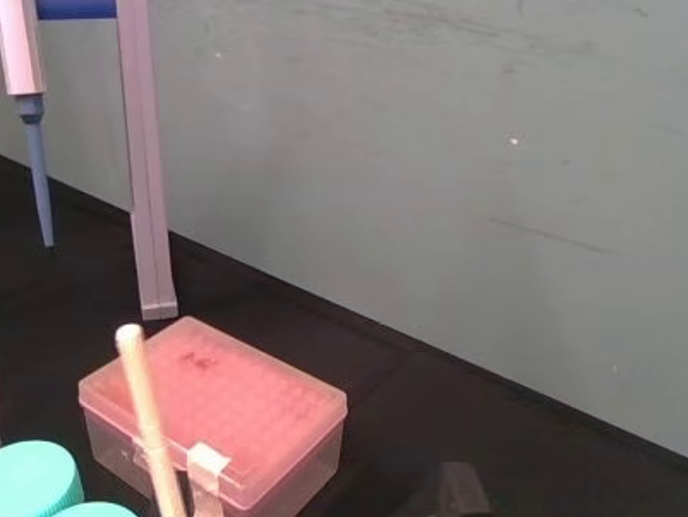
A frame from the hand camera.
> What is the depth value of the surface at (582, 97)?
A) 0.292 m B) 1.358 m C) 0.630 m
C
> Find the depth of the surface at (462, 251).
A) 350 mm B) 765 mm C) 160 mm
B
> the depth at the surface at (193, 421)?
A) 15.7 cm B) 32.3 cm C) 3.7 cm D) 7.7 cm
B
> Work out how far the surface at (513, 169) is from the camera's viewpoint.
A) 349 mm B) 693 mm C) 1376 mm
B
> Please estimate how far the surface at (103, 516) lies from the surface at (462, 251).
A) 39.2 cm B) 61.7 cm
B
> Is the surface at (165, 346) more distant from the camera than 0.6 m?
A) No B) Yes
A
